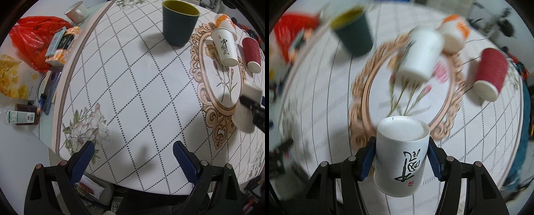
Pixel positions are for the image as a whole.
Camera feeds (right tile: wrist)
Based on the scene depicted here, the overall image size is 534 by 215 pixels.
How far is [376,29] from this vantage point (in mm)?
260

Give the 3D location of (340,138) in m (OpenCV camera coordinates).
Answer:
(-0.145, 0.062, 0.212)

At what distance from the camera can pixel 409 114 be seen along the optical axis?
0.22 metres

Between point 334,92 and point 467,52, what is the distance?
0.43 m

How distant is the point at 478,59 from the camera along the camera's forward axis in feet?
0.79

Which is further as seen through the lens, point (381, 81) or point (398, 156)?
point (381, 81)

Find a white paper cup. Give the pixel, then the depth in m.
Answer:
[401, 157], 0.083 m

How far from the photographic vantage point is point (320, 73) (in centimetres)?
23.9

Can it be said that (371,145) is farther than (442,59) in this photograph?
No

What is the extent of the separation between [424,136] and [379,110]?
148 mm

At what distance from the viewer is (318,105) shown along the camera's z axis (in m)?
0.22

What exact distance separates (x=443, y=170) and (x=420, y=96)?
174 mm

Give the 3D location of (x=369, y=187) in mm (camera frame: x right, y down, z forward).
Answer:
(-75, 186, 194)

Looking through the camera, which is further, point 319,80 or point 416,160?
point 319,80

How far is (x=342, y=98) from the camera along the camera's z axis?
22.6cm

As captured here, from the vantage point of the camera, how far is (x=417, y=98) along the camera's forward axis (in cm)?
22.0

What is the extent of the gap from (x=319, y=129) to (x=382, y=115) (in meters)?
0.19

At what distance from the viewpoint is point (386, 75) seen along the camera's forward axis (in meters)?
0.23
